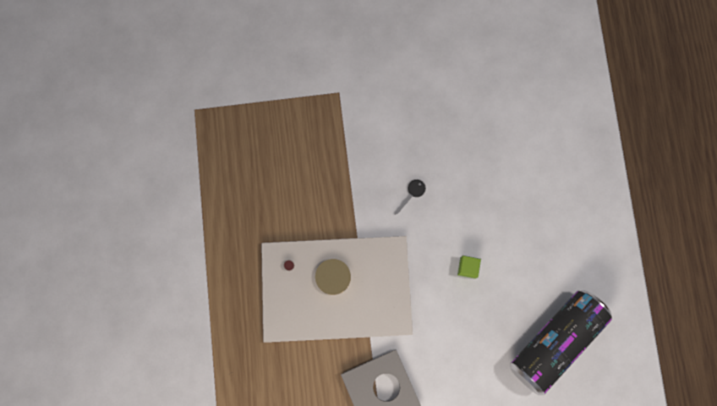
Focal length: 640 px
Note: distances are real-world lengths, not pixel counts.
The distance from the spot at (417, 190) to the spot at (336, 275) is 156 millimetres.
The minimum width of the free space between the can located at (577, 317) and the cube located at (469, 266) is 99 millimetres.
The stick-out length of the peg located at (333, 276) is 8 millimetres.
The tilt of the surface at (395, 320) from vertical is 90°.
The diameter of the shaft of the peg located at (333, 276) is 46 millimetres.
